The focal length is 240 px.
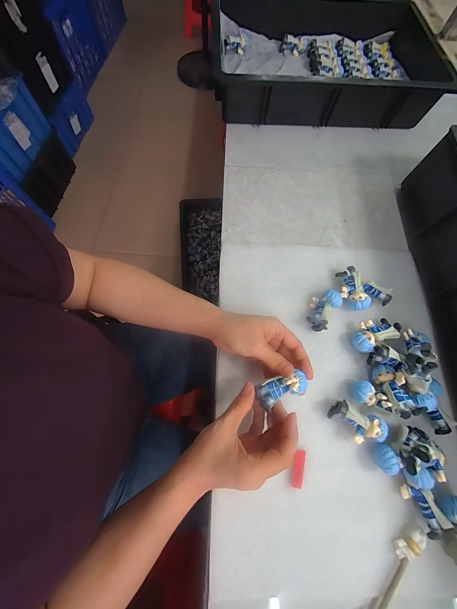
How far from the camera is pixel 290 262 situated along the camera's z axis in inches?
14.98

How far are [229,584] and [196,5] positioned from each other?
303.2 centimetres

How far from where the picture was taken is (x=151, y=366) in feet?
1.716

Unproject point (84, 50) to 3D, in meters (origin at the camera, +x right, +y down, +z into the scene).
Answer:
(-0.988, -1.758, 1.495)

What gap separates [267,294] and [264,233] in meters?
0.110

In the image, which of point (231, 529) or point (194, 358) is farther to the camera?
point (194, 358)

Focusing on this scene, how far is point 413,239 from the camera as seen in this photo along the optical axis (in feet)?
1.291

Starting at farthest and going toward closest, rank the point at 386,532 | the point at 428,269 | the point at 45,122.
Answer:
the point at 45,122, the point at 428,269, the point at 386,532

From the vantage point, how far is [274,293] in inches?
14.34

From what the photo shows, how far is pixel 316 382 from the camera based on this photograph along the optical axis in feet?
1.085

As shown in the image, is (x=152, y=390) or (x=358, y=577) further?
(x=152, y=390)

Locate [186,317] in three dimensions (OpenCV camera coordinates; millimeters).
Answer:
(-52, 12, 306)

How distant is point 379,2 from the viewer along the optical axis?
48.9 centimetres

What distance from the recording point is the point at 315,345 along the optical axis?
1.132 feet

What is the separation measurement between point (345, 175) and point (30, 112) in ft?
4.520

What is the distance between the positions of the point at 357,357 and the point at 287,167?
1.156ft

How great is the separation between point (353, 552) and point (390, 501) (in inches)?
2.61

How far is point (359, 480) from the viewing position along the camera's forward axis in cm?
30.3

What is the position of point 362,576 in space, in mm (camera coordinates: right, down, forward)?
(137, 274, 278)

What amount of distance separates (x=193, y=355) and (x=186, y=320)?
24.9 centimetres

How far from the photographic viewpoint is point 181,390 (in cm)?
55.1

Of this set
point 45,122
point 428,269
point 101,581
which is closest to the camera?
point 101,581

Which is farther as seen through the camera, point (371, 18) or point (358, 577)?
point (371, 18)
